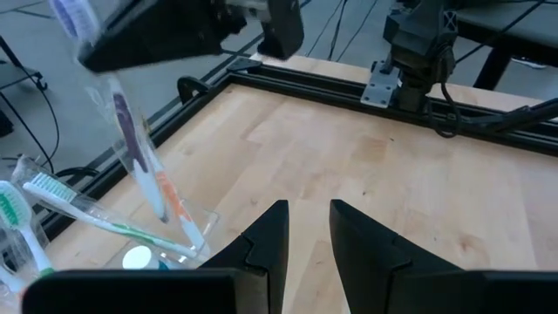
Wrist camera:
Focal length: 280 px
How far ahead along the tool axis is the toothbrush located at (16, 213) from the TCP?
Around 5.8 cm.

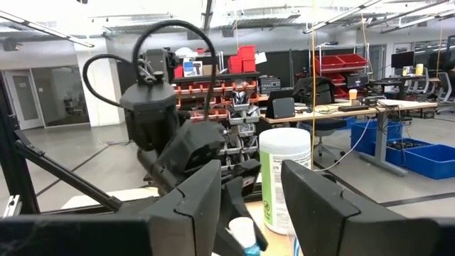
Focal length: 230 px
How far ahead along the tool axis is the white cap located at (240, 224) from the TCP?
Around 8.3 cm.

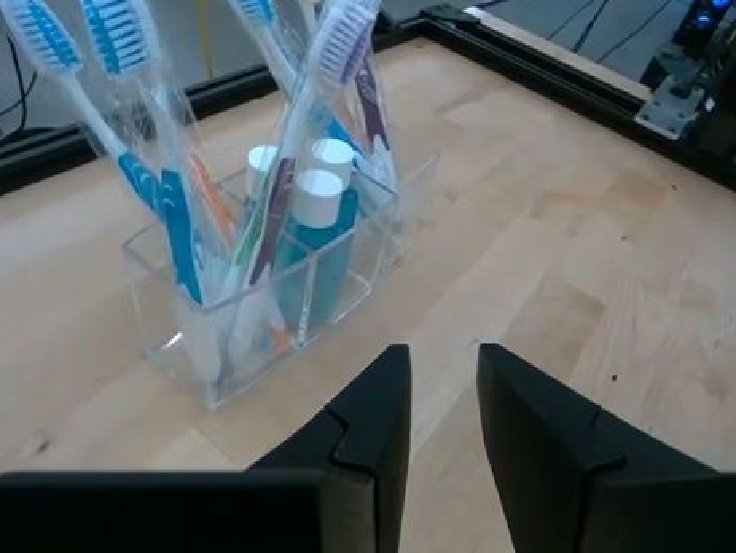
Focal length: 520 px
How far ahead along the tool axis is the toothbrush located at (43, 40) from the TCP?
Around 9.6 cm.

